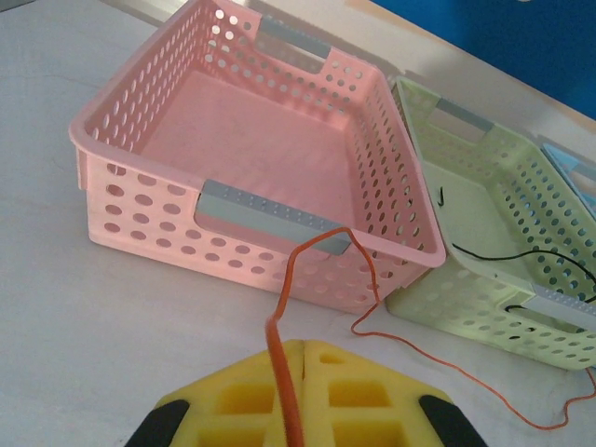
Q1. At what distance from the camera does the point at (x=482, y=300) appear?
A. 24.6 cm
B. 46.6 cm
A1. A

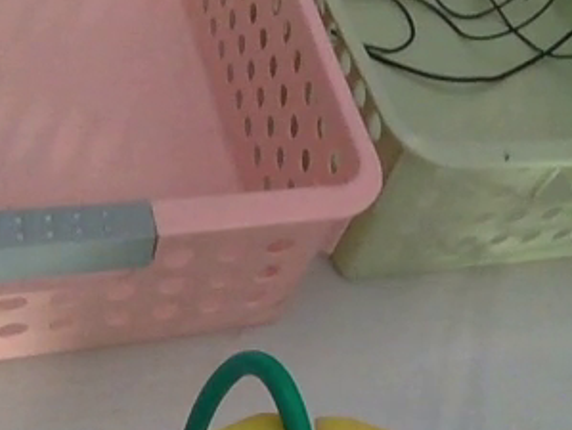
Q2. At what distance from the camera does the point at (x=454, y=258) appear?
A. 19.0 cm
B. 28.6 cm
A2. B

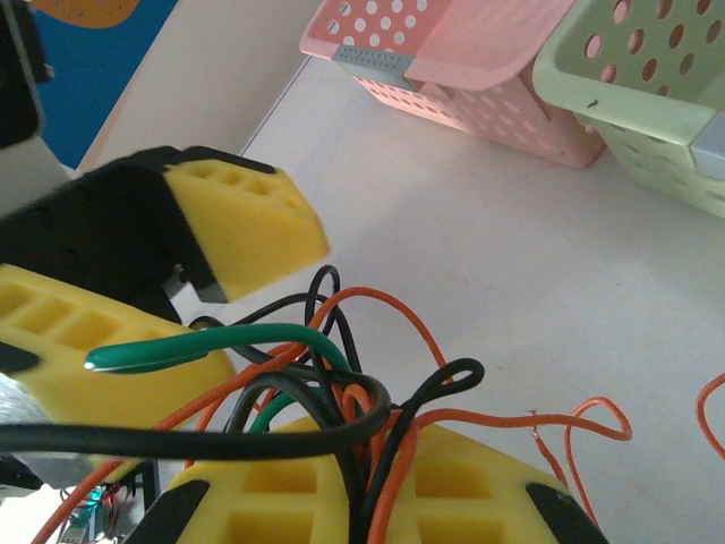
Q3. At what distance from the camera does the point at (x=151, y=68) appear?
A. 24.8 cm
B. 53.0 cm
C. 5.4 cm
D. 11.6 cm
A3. B

